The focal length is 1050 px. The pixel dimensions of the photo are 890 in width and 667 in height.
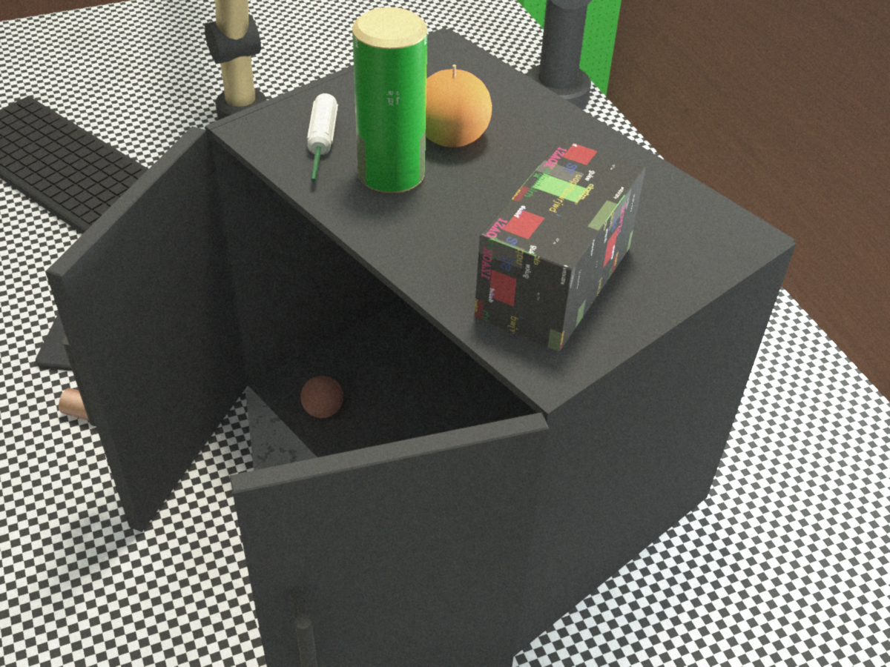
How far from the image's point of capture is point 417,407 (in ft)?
3.552

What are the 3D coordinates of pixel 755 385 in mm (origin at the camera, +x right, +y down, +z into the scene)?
(334, 56, 1128)

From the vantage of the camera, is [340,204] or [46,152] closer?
[340,204]

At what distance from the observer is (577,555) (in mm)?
859

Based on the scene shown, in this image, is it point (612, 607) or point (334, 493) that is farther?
point (612, 607)

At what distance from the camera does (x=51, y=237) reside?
49.82 inches

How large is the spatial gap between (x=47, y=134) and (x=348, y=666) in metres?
0.902

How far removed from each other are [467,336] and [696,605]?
0.392m

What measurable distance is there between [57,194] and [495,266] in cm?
81.4

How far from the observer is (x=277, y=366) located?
3.651 feet

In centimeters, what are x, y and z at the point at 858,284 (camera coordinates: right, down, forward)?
(98.5, -11.6, 249.5)

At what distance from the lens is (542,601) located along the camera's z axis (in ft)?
2.840

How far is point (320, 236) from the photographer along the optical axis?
1.040m

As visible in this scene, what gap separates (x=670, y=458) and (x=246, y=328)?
0.436m

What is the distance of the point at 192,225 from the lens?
897mm

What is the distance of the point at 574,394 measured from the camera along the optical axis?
0.677 metres

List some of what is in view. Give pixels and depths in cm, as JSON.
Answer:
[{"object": "box", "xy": [557, 243], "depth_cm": 66.7}, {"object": "can", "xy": [390, 98], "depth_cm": 75.3}]

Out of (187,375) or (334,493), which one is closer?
(334,493)
